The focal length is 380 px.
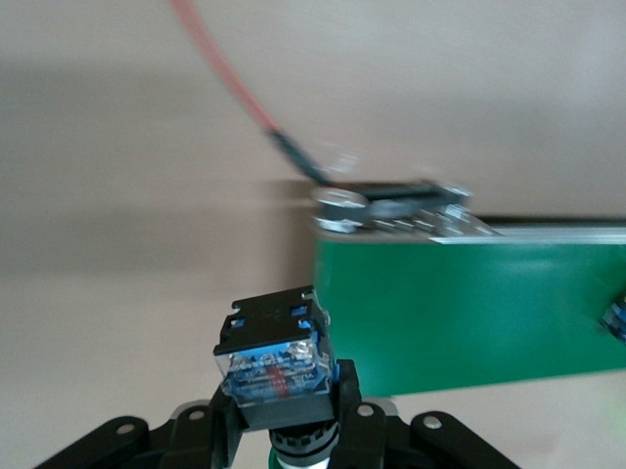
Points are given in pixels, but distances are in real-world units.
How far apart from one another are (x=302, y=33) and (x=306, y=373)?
0.727 feet

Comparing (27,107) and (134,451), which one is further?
(27,107)

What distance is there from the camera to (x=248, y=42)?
0.247 metres

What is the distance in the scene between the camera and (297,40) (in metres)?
0.253

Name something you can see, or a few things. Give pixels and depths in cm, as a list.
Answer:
- green-capped button (279,357): 12.4 cm

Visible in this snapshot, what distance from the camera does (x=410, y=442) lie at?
10.8 centimetres

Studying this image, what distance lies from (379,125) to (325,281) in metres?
0.128

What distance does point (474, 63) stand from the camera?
0.285 metres

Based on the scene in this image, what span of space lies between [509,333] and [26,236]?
1.268 ft

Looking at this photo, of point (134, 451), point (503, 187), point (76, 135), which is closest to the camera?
point (134, 451)

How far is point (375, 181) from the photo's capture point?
311mm

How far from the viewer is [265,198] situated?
0.977 feet

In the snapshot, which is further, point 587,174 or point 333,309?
point 587,174

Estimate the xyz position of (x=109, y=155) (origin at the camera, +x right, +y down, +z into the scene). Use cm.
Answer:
(-14.2, -5.7, 25.9)

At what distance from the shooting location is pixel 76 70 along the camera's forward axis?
0.233 metres

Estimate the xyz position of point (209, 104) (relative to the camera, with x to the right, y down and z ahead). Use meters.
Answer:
(-0.073, -0.092, 0.258)

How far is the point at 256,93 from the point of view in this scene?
26.2cm

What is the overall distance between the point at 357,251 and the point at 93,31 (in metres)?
0.212
